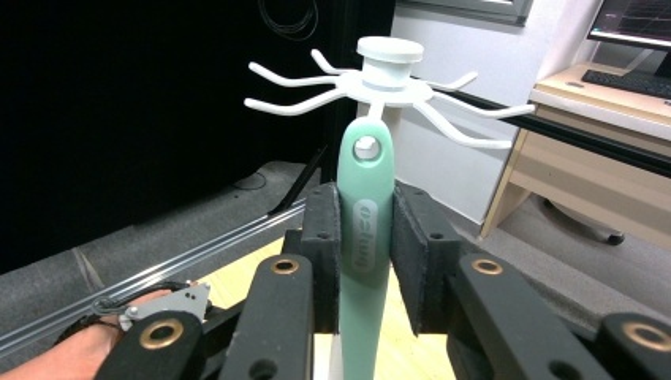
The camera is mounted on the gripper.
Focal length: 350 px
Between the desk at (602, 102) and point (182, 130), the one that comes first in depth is the desk at (602, 102).
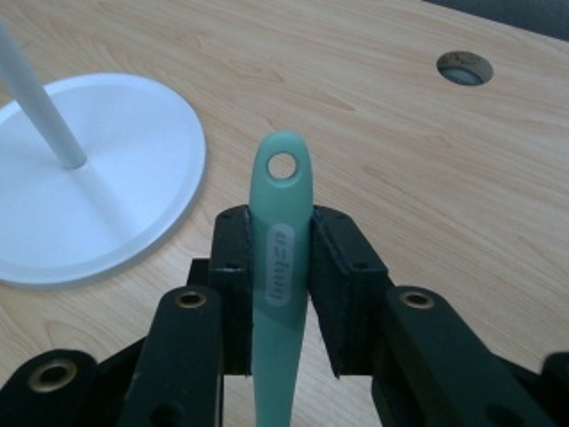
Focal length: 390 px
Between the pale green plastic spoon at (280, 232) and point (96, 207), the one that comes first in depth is the pale green plastic spoon at (280, 232).
